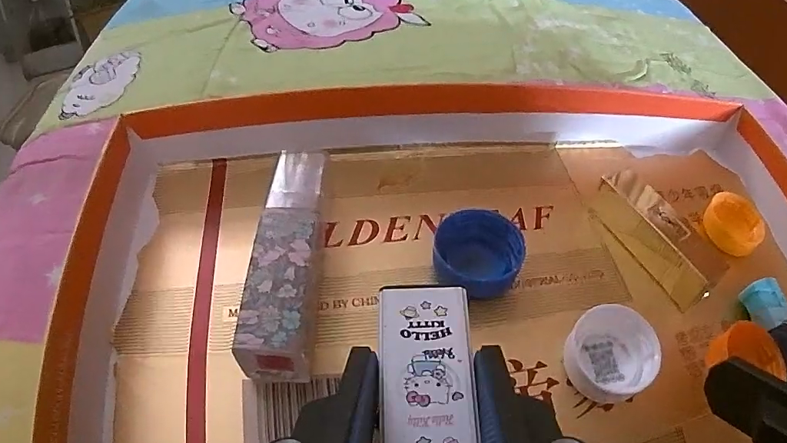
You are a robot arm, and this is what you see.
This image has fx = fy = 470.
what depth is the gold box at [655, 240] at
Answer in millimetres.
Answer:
160 mm
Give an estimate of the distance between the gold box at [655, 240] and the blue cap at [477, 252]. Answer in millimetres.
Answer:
67 mm
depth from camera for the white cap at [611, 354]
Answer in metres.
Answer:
0.135 m
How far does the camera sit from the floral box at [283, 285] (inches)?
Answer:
5.1 in
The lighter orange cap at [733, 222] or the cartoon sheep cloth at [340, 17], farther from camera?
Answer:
the cartoon sheep cloth
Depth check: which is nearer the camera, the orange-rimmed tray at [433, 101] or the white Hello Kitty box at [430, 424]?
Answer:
the white Hello Kitty box
